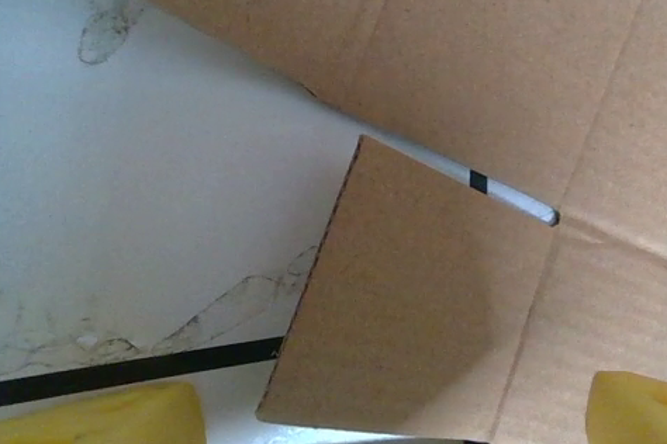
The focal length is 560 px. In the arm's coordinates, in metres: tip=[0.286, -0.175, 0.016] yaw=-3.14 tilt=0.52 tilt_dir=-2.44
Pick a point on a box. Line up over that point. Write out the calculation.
Box: pixel (483, 4)
Where the gripper would land: (369, 377)
Gap right in the picture ≈ 0.021 m
Gap up in the picture ≈ 0.067 m
Picture right, in the arm's axes = (cos(yaw), sin(yaw)) = (cos(-3.14), sin(-3.14)) = (-1.000, -0.002)
Picture up, in the arm's axes = (-sin(yaw), cos(yaw)) = (0.002, -1.000)
Move = gap right × picture right + gap up × picture up = 0.021 × (-1.000, -0.002) + 0.067 × (0.002, -1.000) = (-0.021, -0.067) m
Goal = tip + move = (0.286, -0.175) + (-0.021, -0.067) = (0.265, -0.242) m
Distance to move = √((-0.021)² + (-0.067)²) = 0.070 m
Already lined up (within 0.02 m)? 0.070 ≥ 0.02, so no
